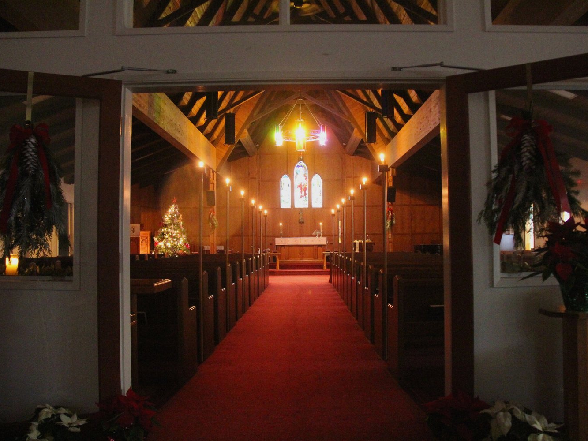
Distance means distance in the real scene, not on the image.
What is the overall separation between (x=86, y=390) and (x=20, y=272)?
73 cm

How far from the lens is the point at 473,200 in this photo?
103 inches

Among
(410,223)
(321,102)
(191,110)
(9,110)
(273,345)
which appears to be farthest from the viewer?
(410,223)

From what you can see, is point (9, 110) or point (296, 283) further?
point (296, 283)

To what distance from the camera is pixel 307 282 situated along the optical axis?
508 inches

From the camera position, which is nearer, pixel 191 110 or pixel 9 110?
pixel 9 110

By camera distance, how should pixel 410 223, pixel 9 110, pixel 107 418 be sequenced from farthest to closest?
1. pixel 410 223
2. pixel 9 110
3. pixel 107 418

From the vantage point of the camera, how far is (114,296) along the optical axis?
8.51 feet

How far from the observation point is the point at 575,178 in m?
2.48

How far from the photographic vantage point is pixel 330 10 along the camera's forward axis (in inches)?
128

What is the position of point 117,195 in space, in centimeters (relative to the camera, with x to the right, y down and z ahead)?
(-88, -13, 262)

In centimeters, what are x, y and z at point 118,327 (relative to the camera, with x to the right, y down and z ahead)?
(-87, 53, 260)

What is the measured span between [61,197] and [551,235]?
230cm

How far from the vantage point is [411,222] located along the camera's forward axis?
18107 mm

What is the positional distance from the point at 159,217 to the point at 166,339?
48.2 feet

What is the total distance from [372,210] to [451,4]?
640 inches

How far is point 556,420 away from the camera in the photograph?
8.45 feet

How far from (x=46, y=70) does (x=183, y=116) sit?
7.78m

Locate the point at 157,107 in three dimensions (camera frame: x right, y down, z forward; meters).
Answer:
(-2.20, -1.83, 8.46)

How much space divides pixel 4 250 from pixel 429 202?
1681 centimetres

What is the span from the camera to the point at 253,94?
13233mm

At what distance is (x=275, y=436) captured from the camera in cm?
269
